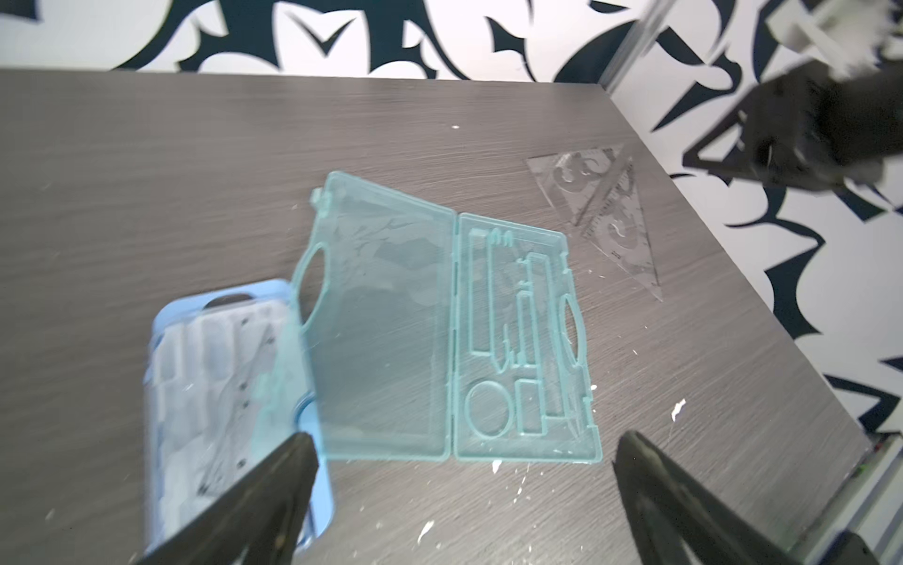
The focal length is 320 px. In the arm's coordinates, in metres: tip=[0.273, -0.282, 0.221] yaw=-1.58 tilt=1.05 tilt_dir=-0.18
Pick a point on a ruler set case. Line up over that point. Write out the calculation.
Ruler set case: pixel (440, 333)
Spot straight below the gripper: (388, 474)
Offset right in the image: about 0.041 m
Offset up in the image: about 0.120 m
Image right, in the arm's axes = (cos(yaw), sin(yaw)) = (cos(-1.58), sin(-1.58)) = (-0.009, -1.000)
Image up, in the arm's axes = (-sin(yaw), cos(yaw)) = (1.000, -0.009)
Move = offset right * image right + offset up * image up = 0.041 * (-0.009, -1.000) + 0.120 * (1.000, -0.009) = (0.120, -0.042) m
Goal = tip + move = (0.273, -0.282) + (0.120, -0.042) = (0.393, -0.324) m
Distance to move = sqrt(0.120^2 + (-0.042)^2) = 0.127 m
Lined up before moving (within 0.02 m)? 0.127 >= 0.02, so no
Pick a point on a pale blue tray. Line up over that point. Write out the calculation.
Pale blue tray: pixel (220, 391)
Spot straight below the gripper: (388, 474)
Offset right in the image: about -0.132 m
Offset up in the image: about 0.049 m
Image right, in the arm's axes = (cos(yaw), sin(yaw)) = (cos(-1.58), sin(-1.58)) = (-0.009, -1.000)
Image up, in the arm's axes = (-sin(yaw), cos(yaw)) = (1.000, -0.009)
Move = offset right * image right + offset up * image up = -0.132 * (-0.009, -1.000) + 0.049 * (1.000, -0.009) = (0.050, 0.132) m
Goal = tip + move = (0.273, -0.282) + (0.050, 0.132) = (0.323, -0.150) m
Distance to move = sqrt(0.050^2 + 0.132^2) = 0.141 m
Lined up before moving (within 0.02 m)? 0.141 >= 0.02, so no
